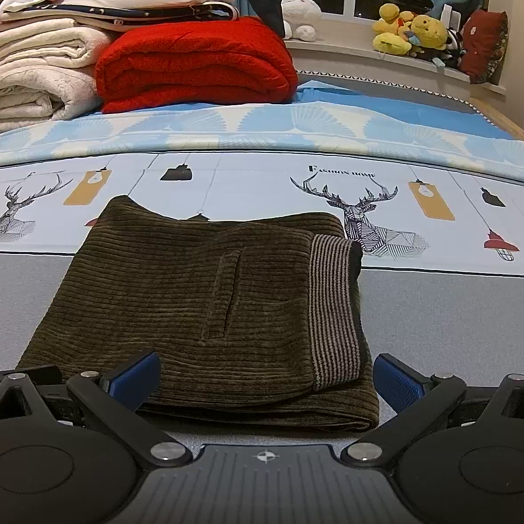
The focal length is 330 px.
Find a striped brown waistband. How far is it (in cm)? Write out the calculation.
Pixel: (335, 307)
Edge pixels: (309, 312), (352, 312)
Span in the image = 352 - 309 = 43 px
Physical span ≈ 3.5 cm
Distance from the camera = focal length × physical span / span in the image = 330 × 3.5 / 43 = 26.9 cm
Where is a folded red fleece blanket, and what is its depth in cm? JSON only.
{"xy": [194, 62], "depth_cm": 74.3}
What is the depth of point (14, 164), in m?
0.649
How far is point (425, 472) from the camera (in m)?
0.047
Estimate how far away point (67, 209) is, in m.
0.494
